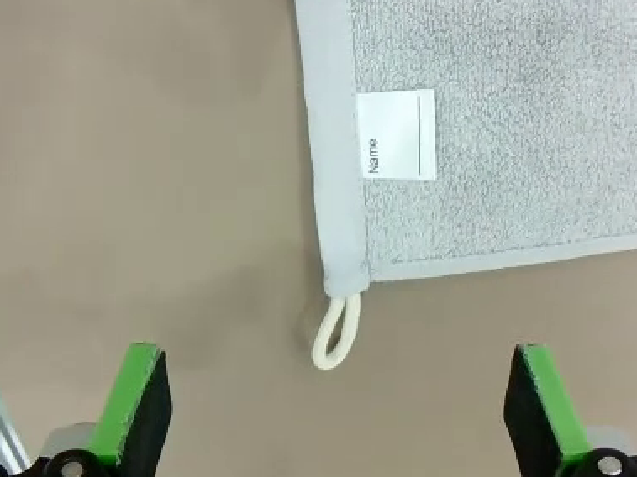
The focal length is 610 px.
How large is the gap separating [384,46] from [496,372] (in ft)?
0.49

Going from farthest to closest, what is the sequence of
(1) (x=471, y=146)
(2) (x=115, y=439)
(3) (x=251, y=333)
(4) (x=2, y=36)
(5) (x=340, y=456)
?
(5) (x=340, y=456), (3) (x=251, y=333), (1) (x=471, y=146), (4) (x=2, y=36), (2) (x=115, y=439)

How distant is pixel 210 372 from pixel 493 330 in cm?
11.8

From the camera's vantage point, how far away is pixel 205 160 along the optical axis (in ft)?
0.68

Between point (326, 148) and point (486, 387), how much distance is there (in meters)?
0.13

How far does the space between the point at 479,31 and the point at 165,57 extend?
0.11 metres

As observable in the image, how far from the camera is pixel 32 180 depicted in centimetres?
20.3

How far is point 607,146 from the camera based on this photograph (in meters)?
0.21

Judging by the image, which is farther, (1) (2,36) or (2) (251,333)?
(2) (251,333)

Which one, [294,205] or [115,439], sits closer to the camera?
[115,439]

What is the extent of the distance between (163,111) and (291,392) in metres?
0.13

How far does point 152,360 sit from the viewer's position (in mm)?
125

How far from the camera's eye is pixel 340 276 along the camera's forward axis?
0.747ft

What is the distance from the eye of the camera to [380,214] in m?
0.22

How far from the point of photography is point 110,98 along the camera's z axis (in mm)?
194

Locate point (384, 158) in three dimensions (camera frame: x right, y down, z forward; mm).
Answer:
(23, -28, 211)

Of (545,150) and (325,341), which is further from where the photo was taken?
(325,341)

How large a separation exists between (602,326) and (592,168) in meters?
0.08

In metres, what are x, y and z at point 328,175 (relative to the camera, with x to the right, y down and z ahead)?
(0.004, -0.022, 0.212)

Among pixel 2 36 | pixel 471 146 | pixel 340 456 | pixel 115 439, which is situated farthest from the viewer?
pixel 340 456

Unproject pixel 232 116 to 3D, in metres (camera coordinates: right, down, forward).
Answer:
(-0.029, -0.041, 0.200)

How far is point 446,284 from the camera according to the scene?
23.5 cm

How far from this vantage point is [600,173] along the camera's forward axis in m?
0.22
